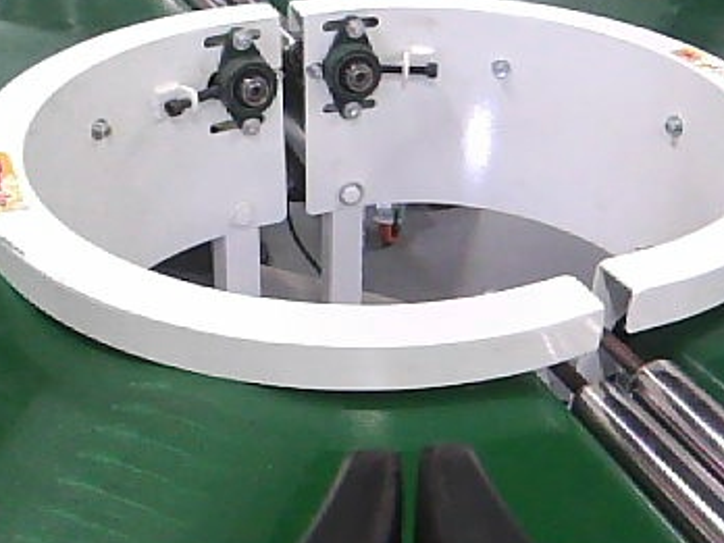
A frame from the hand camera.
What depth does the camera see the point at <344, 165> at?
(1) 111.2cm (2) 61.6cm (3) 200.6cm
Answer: 1
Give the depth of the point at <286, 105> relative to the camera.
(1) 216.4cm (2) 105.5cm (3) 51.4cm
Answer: 2
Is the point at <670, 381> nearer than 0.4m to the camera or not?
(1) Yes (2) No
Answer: 2
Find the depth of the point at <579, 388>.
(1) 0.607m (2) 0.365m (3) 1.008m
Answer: 1
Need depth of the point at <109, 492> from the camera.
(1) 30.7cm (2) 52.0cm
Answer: 2
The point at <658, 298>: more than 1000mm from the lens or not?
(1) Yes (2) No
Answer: 2
